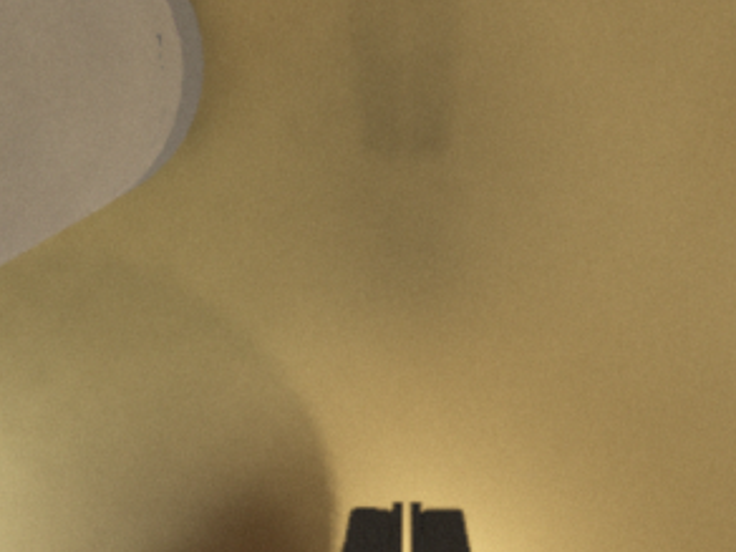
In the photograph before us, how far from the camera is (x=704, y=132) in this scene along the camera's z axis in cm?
15.2

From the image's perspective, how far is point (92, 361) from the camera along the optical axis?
166 mm

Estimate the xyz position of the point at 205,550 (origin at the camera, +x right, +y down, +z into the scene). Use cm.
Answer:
(-2.9, 4.9, 17.4)

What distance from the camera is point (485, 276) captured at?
0.16 meters

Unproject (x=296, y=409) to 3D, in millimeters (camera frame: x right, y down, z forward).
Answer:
(-12, 23, 167)

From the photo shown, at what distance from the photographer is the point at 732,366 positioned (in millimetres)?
162

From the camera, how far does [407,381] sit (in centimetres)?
16.5

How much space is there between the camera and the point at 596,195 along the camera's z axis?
156 mm

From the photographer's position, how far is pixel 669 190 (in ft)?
0.51

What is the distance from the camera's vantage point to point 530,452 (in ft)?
0.55

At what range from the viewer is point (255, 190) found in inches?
6.22
